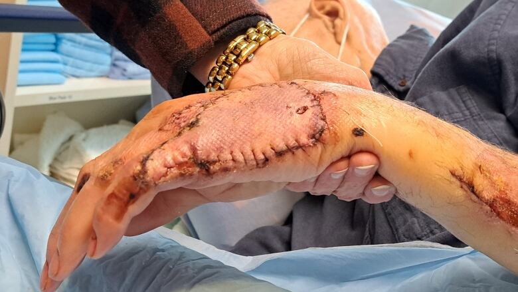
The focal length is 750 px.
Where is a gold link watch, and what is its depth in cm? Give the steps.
Pixel: (240, 54)
Edge pixels: (205, 88), (271, 22)
Size in pixels = √((271 - 205)² + (88 - 22)²) = 93 px
Real size ≈ 6.0 cm
Distance from the camera = focal length × real size / size in pixels = 750 × 6.0 / 93 = 48.4 cm
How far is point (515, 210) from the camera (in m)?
0.406
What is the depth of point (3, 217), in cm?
44.7
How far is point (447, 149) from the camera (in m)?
0.411
